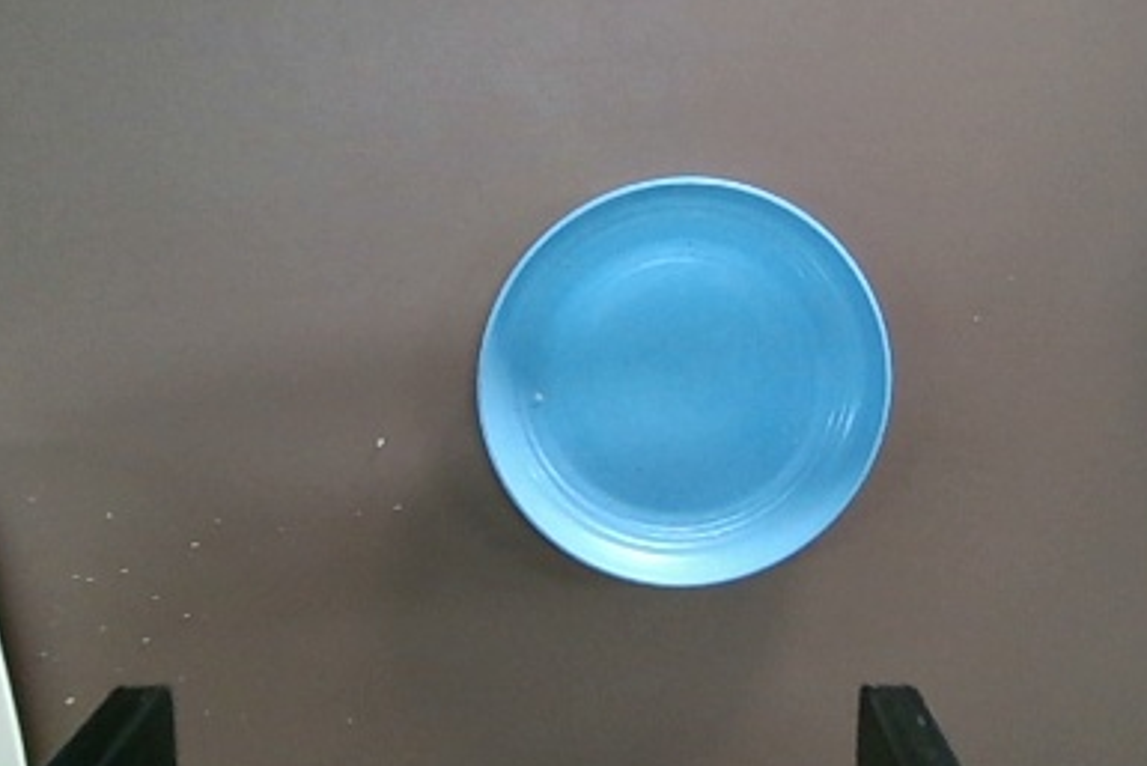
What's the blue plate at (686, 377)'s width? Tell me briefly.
I'd put it at 0.196 m.
